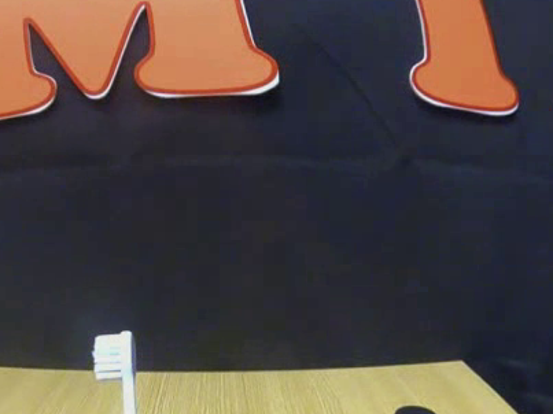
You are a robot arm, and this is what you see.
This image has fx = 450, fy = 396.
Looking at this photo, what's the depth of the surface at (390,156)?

499 millimetres

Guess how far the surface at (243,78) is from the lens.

467 millimetres

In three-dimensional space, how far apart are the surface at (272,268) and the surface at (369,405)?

212 millimetres

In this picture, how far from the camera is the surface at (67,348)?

506 millimetres

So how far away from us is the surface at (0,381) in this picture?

439 millimetres

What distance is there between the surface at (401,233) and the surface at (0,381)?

552 millimetres

